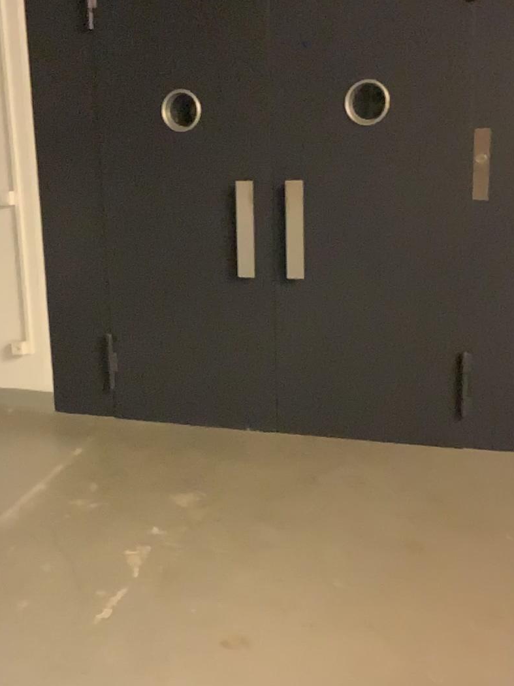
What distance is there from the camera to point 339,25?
456cm

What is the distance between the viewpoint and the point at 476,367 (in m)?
4.72

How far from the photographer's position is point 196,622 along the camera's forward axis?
3232 mm

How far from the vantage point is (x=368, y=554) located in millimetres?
3723

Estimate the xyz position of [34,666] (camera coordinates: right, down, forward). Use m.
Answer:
(-0.63, 0.93, 2.97)

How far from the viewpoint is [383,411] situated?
4899 mm

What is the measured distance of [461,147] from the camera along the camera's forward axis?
4.53 m

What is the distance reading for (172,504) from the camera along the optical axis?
420cm

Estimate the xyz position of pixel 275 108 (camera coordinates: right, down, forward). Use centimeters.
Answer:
(8, -106, 474)

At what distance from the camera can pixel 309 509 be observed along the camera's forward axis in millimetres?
4135

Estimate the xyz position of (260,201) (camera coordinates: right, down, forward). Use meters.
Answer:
(0.02, -0.66, 4.86)

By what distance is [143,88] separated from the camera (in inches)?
194

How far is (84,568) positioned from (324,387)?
1.73 m
